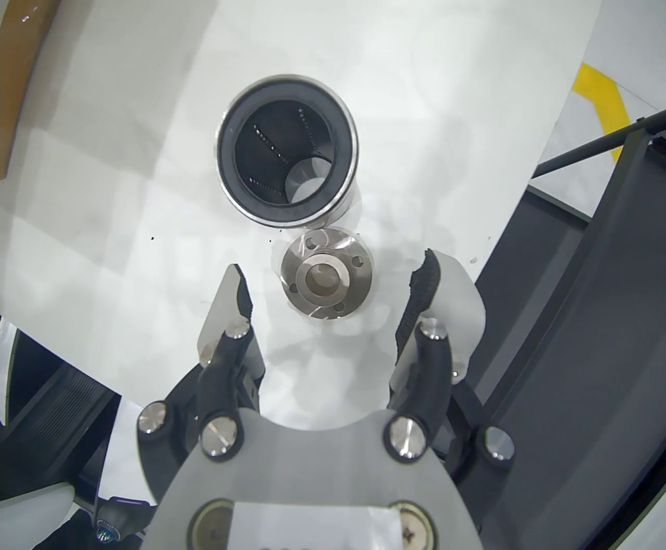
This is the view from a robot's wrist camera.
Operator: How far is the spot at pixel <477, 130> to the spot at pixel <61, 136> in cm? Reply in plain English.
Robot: Somewhere around 28.6 cm.
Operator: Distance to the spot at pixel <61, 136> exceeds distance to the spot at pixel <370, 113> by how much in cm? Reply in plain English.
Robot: About 2.8 cm further away.
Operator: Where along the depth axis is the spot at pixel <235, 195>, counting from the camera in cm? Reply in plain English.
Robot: I'd say 9.2 cm.
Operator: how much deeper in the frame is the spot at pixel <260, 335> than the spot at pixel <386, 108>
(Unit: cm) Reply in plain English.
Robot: The spot at pixel <260, 335> is farther by 3.0 cm.
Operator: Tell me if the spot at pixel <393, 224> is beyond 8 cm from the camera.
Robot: yes
